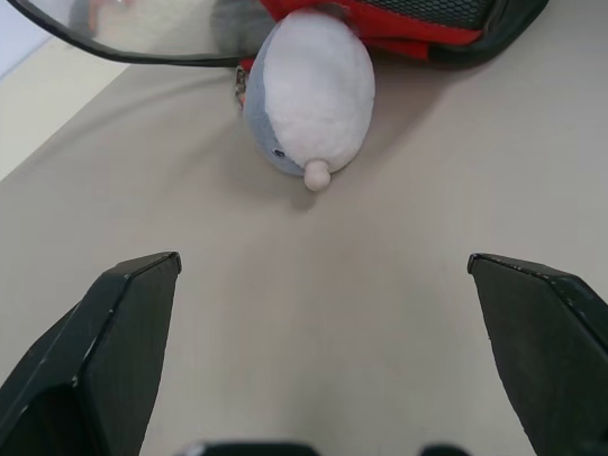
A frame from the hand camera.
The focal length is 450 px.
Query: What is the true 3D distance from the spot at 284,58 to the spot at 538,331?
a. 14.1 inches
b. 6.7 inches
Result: b.
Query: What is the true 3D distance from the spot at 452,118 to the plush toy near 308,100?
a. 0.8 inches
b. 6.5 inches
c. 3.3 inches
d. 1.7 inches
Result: c.
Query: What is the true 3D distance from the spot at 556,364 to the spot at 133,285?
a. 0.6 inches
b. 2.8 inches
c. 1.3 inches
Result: b.
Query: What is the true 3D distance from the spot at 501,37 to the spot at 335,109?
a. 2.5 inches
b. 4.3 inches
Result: b.
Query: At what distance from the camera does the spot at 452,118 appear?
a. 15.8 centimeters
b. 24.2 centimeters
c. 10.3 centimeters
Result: b.
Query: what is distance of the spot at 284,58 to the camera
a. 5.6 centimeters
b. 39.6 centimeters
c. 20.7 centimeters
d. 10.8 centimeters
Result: c.
